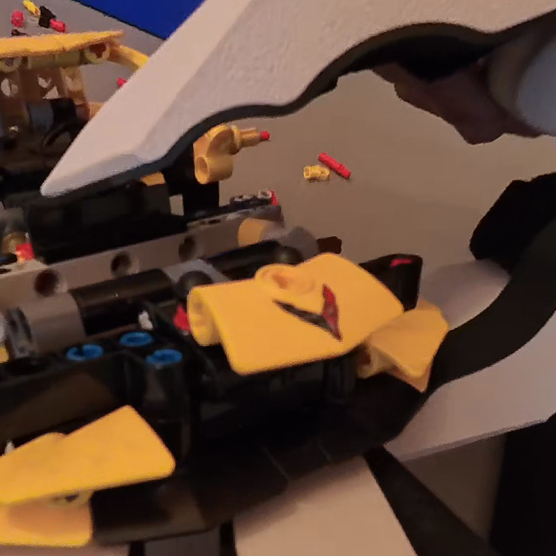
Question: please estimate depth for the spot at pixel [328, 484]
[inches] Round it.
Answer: 3 inches

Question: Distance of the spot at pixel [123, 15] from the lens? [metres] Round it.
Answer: 0.43 metres

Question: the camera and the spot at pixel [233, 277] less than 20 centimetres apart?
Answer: Yes

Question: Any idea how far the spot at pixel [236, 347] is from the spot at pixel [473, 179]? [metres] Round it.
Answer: 0.37 metres

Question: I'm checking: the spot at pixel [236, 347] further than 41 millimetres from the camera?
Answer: Yes

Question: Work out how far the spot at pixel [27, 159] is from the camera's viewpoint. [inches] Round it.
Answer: 5 inches

